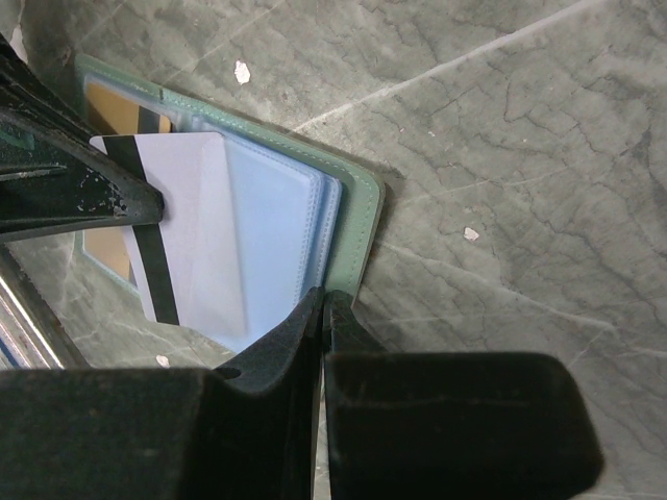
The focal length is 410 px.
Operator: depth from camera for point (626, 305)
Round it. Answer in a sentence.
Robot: Its depth is about 11 centimeters.
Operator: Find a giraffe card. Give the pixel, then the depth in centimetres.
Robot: This photo doesn't show any giraffe card.
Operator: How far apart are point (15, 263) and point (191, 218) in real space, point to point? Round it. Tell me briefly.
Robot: Around 22 centimeters, point to point.
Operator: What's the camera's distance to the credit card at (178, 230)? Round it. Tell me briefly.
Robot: Depth: 17 centimeters.
